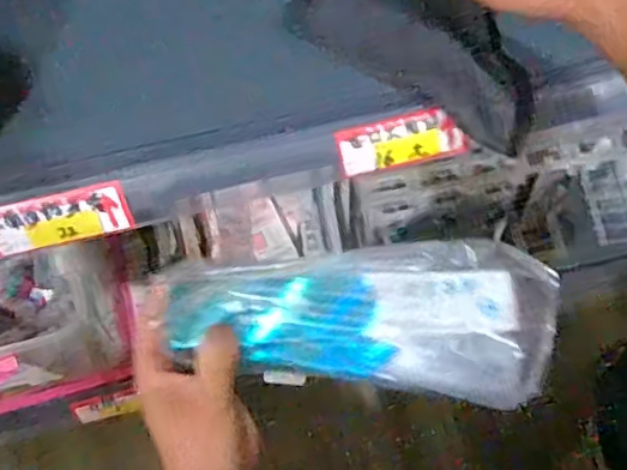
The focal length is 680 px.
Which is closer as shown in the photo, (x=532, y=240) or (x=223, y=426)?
(x=223, y=426)

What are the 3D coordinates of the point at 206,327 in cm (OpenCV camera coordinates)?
(-5.7, 5.0, 36.9)

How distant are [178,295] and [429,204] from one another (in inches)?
11.26

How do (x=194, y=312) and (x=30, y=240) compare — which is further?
(x=30, y=240)

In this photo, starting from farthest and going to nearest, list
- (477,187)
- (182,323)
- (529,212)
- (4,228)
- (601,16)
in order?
(529,212), (477,187), (4,228), (182,323), (601,16)

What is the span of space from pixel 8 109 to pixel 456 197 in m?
0.352

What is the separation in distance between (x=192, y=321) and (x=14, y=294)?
0.408 metres

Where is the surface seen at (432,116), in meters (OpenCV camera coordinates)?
(0.080, -0.080, 0.458)

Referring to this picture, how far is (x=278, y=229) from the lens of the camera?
788 mm

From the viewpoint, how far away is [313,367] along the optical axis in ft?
1.277

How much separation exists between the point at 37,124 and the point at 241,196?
36.0 centimetres

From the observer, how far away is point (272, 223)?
2.589 feet

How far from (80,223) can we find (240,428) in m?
0.179

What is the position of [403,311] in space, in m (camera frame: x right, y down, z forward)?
(0.052, 0.044, 0.388)

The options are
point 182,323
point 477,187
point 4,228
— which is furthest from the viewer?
point 477,187

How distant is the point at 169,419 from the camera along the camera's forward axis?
1.248ft

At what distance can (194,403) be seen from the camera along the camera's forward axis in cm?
37.9

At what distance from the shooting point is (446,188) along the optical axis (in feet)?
1.915

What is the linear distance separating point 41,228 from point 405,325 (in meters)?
0.246

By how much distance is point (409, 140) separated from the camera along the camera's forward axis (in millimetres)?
465

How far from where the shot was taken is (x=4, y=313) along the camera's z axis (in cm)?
70.9

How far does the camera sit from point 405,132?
1.513 feet

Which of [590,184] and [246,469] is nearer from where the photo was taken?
[246,469]
